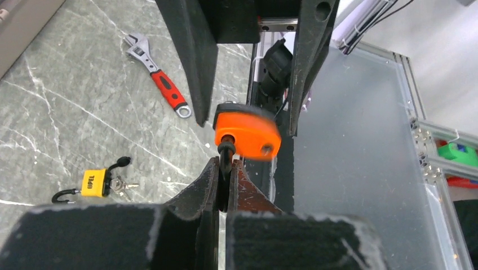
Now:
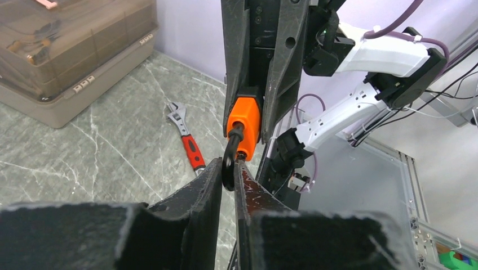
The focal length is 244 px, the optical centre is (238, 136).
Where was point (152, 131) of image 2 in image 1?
[113, 74]
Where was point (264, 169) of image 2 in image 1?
[254, 94]
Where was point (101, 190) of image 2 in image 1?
[70, 153]
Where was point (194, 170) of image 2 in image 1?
[175, 109]
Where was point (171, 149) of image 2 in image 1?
[142, 91]
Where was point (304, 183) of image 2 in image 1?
hidden
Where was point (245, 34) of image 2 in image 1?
out of view
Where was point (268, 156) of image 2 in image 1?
[255, 80]
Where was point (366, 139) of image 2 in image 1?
[359, 43]
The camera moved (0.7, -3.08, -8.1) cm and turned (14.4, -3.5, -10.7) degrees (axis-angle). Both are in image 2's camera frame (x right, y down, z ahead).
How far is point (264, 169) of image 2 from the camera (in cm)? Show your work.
Match in image 1: (254, 94)
Lens distortion: small
Corrected for the turn = (254, 94) rotated by (-14.4, 3.5, 10.7) degrees = (271, 160)
Shift in y = 160 - 169 = -9 px, too small to triangulate
Depth ≈ 68.6 cm
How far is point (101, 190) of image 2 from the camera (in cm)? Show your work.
Match in image 1: (70, 153)
Lens distortion: small
Corrected for the turn = (70, 153) rotated by (-14.4, 3.5, 10.7) degrees = (80, 184)
Shift in x = 80 - 101 = -21 px
Pixels from centre = 80 - 238 = -158 px
Depth = (focal length · move right - pixels from centre · move ahead) / shift = (244 · 0.7 - (-158) · (-8.1)) / (-21) = (170.8 - 1279.8) / (-21) = -1109 / (-21) = 52.8 cm
